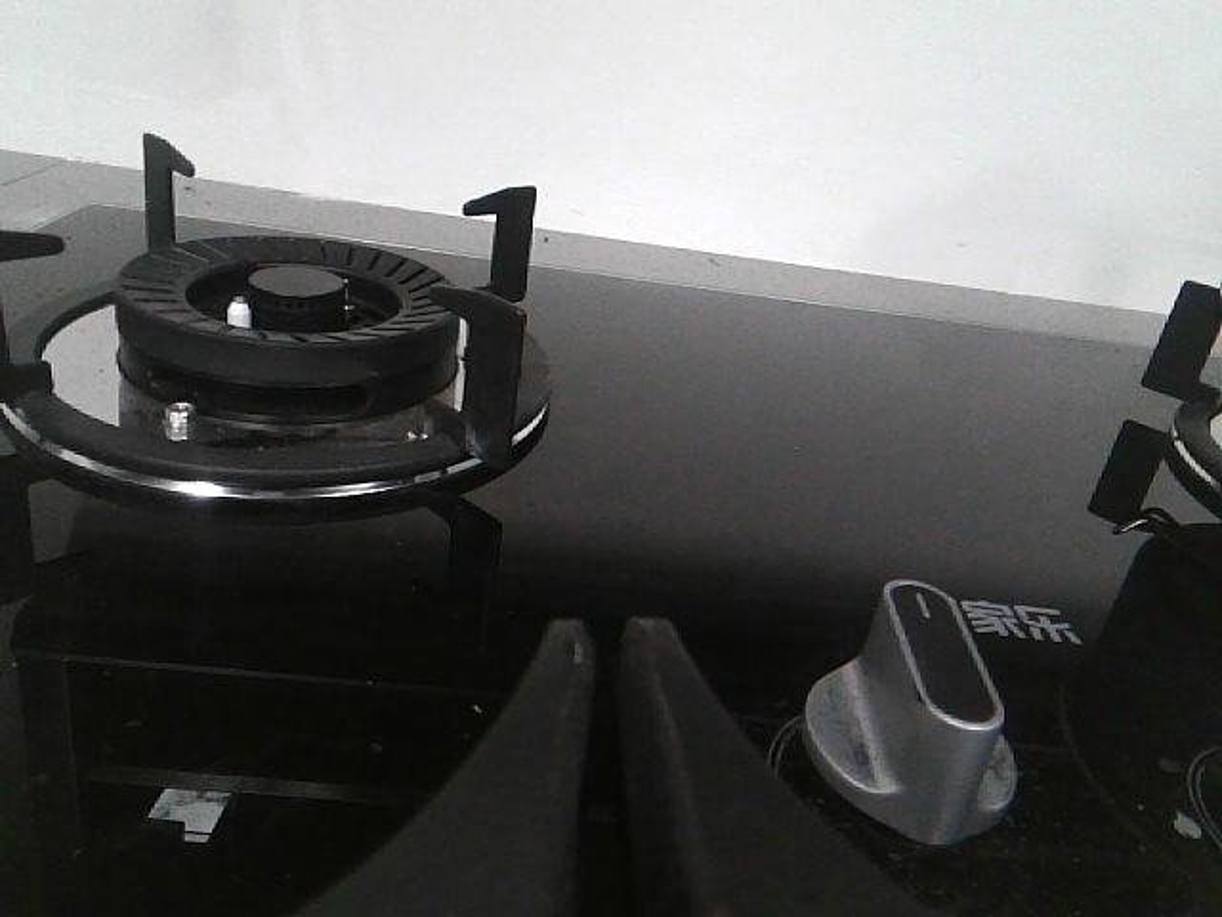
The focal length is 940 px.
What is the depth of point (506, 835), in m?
0.069
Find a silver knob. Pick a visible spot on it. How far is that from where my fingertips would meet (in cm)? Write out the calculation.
Where the fingertips would meet: pixel (608, 688), depth ≈ 11.6 cm
Silver knob: pixel (902, 734), depth ≈ 17.7 cm
Forward = object depth - fingertip depth = 17.7 - 11.6 = 6.1 cm
Right of the fingertips ≈ 5.4 cm
Down from the fingertips ≈ 2.5 cm
Total distance = sqrt(forward^2 + right^2 + down^2) = sqrt(6.1^2 + 5.4^2 + 2.5^2) = 8.5 cm
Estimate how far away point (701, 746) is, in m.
0.084
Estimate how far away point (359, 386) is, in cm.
29.4
